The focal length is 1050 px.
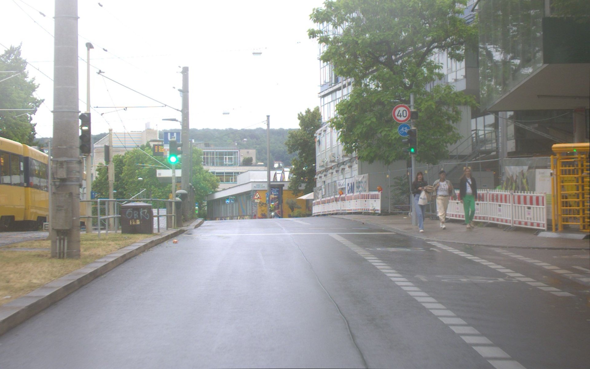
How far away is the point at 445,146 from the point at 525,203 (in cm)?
1976

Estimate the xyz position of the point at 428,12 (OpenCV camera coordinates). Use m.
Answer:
(6.39, -7.89, 49.68)

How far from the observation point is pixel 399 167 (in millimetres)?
54706

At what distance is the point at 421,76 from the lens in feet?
160

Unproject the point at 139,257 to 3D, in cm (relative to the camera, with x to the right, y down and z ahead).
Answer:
(-278, 138, 1911)

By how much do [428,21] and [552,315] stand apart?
120 feet

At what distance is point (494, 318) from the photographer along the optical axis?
11761 millimetres

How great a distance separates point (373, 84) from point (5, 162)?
2277cm

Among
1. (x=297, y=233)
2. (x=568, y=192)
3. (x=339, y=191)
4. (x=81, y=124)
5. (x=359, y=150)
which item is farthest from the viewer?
(x=339, y=191)

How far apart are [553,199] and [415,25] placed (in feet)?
72.6

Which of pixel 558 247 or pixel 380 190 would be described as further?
pixel 380 190

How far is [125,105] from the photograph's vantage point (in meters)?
45.4

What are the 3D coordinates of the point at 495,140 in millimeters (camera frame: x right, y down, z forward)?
(10812, -2132, 56321)

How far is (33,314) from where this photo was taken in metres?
10.7

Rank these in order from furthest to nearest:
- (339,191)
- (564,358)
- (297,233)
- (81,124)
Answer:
(339,191), (297,233), (81,124), (564,358)

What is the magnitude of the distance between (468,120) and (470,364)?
47229 millimetres

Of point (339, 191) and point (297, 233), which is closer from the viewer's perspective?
point (297, 233)

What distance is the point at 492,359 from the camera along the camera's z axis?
9076 millimetres

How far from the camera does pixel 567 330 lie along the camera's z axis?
11.0 metres

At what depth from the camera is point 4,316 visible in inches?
401

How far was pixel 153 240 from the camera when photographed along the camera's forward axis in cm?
2313

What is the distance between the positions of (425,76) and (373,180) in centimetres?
591
